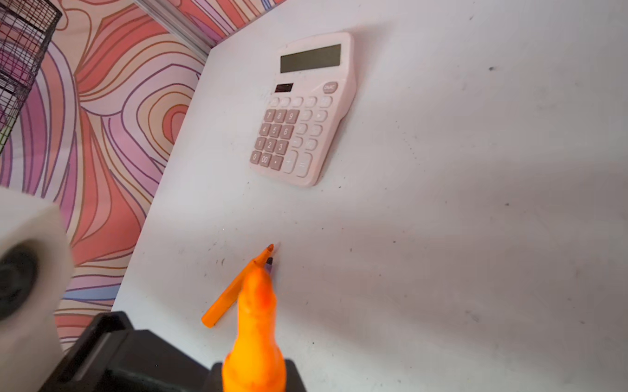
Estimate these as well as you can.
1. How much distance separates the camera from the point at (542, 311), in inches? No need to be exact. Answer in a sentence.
The z-distance from the camera to the point at (542, 311) is 8in.
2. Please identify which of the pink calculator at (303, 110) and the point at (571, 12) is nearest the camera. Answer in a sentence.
Of the pink calculator at (303, 110) and the point at (571, 12), the one in front from the camera's view is the point at (571, 12).
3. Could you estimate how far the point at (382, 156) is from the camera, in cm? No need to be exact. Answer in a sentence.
Relative to the camera, the point at (382, 156) sits at a depth of 29cm.
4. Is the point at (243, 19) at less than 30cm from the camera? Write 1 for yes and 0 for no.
0
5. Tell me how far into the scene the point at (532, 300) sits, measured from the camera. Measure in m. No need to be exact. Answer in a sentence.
The camera is separated from the point at (532, 300) by 0.20m.
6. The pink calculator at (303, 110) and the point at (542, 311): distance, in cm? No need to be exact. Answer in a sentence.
As the crow flies, the pink calculator at (303, 110) to the point at (542, 311) is 25cm.
